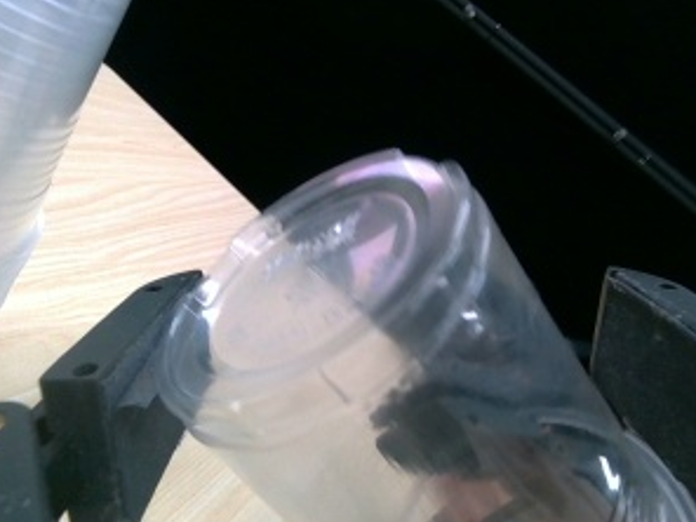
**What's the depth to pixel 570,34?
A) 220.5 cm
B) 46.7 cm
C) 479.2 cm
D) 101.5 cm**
D)

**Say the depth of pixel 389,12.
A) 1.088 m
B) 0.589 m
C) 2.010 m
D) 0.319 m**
A)

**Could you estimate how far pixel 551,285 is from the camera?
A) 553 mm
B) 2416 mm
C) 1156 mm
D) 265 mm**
C)

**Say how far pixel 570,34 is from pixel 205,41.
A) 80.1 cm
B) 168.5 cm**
A)

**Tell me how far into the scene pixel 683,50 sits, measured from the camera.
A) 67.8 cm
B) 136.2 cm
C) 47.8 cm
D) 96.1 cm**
D)

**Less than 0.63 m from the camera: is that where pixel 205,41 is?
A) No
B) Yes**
A)

